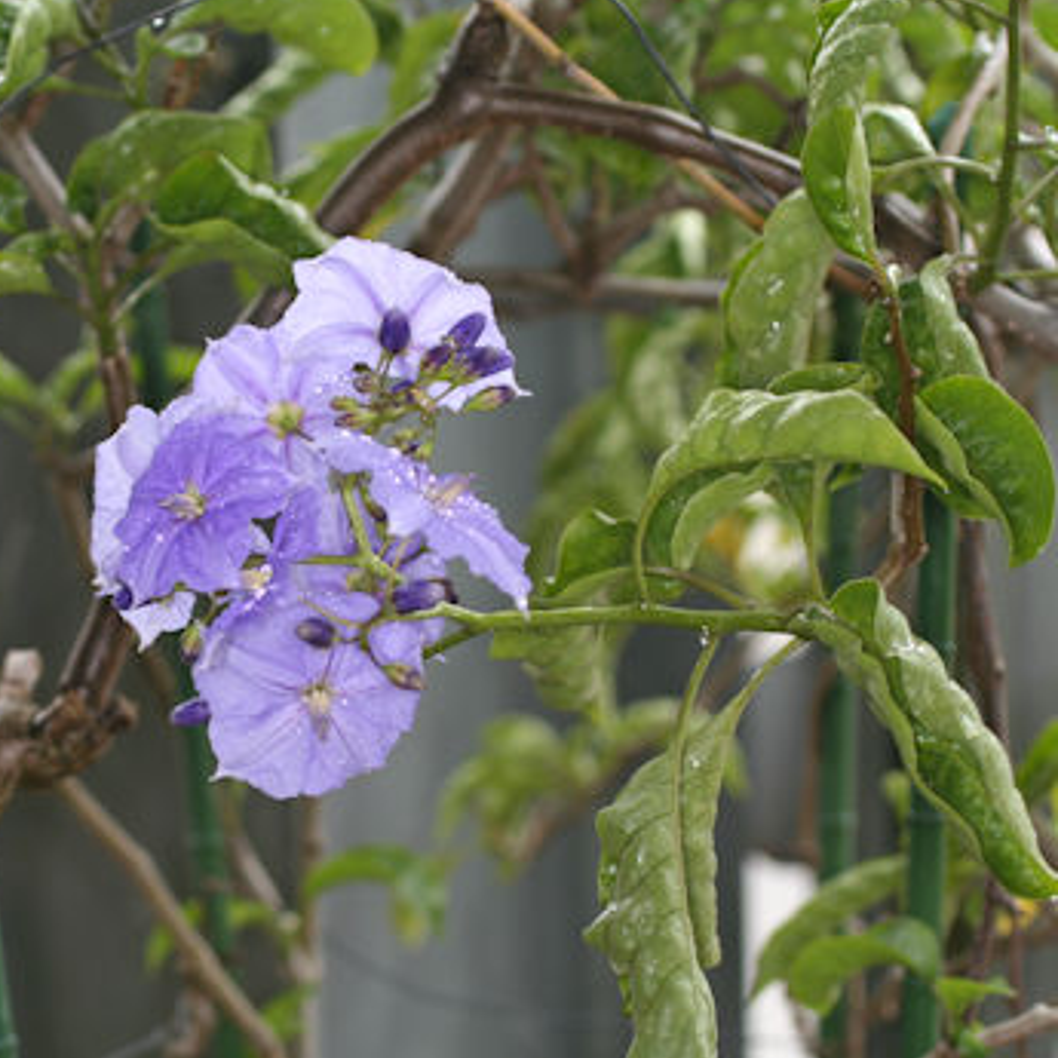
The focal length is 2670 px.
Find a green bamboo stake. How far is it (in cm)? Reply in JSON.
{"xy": [924, 811], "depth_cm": 82.6}
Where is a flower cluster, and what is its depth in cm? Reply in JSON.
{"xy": [308, 516], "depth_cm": 59.9}
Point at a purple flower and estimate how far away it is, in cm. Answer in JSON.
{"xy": [115, 507], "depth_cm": 61.9}
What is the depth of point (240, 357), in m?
0.594
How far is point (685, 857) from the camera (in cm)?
63.4
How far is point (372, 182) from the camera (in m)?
0.758
